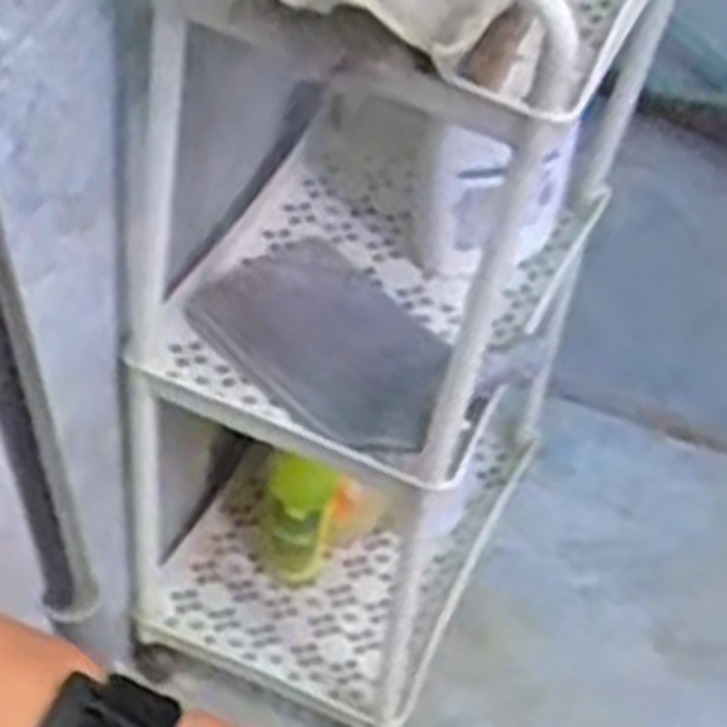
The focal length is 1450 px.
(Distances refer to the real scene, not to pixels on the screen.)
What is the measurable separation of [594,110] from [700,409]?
0.342m

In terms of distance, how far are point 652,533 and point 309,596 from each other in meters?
0.303

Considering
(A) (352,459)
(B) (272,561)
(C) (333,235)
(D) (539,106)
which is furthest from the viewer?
(B) (272,561)

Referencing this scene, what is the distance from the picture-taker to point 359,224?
3.316 feet

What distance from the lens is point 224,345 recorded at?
0.890m

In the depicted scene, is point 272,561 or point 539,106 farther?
point 272,561

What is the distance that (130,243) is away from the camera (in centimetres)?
80.1

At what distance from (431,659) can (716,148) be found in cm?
43.1

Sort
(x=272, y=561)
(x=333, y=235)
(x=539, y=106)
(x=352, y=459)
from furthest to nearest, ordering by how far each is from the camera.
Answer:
(x=272, y=561) > (x=333, y=235) > (x=352, y=459) > (x=539, y=106)

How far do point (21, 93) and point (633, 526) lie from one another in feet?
2.388

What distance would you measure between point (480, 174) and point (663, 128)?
26.0cm

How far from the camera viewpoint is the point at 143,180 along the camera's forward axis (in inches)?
30.45

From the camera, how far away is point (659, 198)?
1141mm

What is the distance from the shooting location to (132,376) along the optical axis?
0.854 m

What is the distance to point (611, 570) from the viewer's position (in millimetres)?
1171

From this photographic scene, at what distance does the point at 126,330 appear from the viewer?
2.725ft

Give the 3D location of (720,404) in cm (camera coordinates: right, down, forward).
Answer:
(30.5, 3.5, 124.6)

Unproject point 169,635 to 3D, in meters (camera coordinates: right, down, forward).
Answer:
(-0.138, 0.193, 1.020)

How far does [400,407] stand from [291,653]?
11.03 inches

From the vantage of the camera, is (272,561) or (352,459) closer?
(352,459)

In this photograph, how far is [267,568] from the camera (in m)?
1.101

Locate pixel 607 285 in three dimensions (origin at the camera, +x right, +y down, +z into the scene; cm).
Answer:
(20.3, -6.4, 121.3)

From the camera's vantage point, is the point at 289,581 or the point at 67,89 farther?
the point at 289,581
